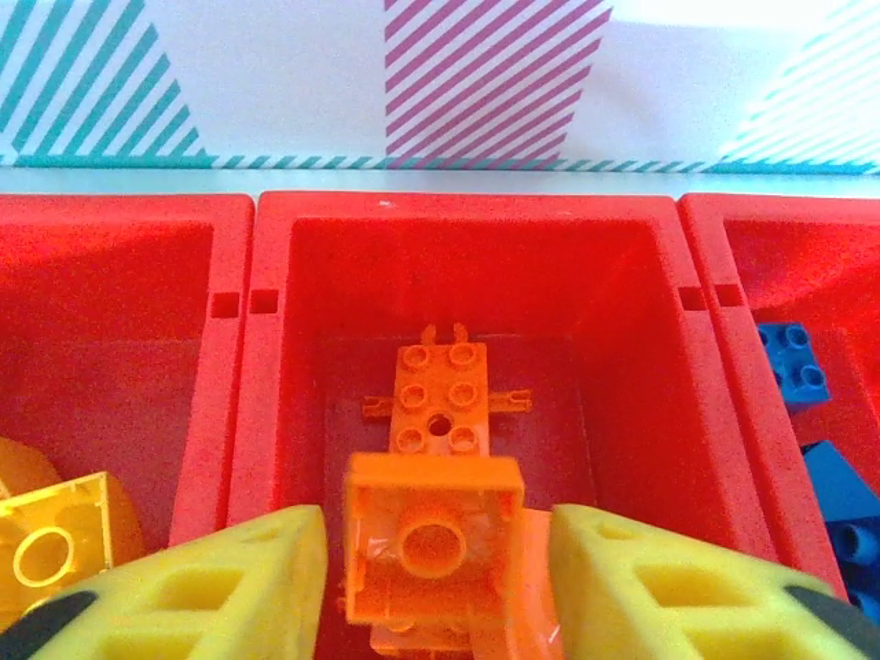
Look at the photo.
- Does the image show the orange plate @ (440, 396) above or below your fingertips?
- above
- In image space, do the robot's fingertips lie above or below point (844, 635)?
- above
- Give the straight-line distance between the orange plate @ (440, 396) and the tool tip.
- ~8.6 cm
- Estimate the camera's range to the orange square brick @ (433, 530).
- ~9.6 cm
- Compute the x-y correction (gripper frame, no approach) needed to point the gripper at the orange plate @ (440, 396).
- right 0.2 cm; down 2.5 cm
